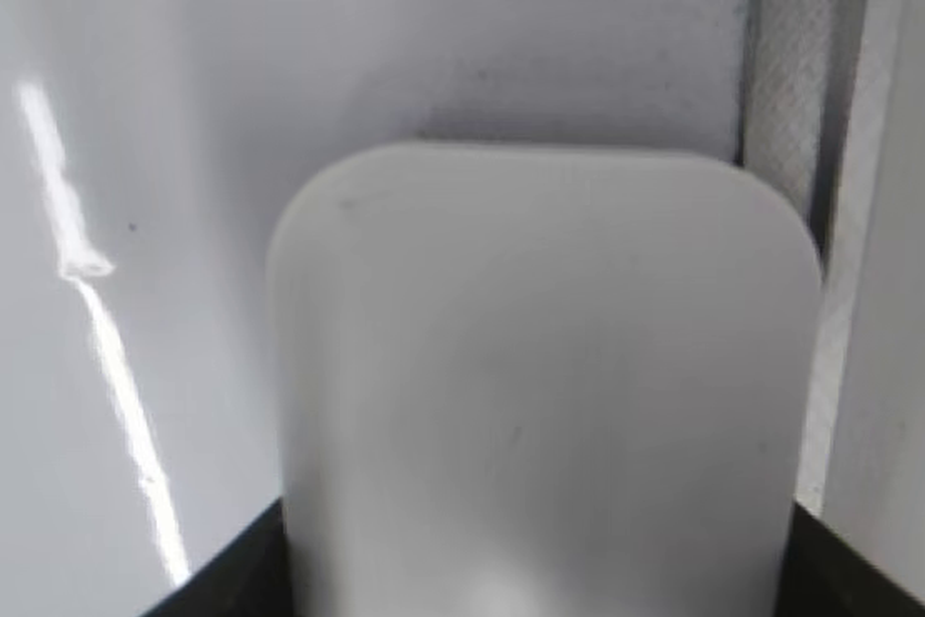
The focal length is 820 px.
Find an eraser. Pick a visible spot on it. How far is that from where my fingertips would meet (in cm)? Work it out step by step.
Where the fingertips would meet: pixel (527, 541), depth ≈ 12.1 cm
Eraser: pixel (549, 419), depth ≈ 9.2 cm
Forward = object depth − fingertip depth = 9.2 − 12.1 = -2.9 cm
Right of the fingertips ≈ 0.3 cm
Down from the fingertips ≈ -2.0 cm
Total distance = √(forward² + right² + down²) = √((-2.9)² + 0.3² + (-2.0)²) = 3.5 cm
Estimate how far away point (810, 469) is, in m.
0.138
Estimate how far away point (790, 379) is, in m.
0.092
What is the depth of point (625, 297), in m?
0.088
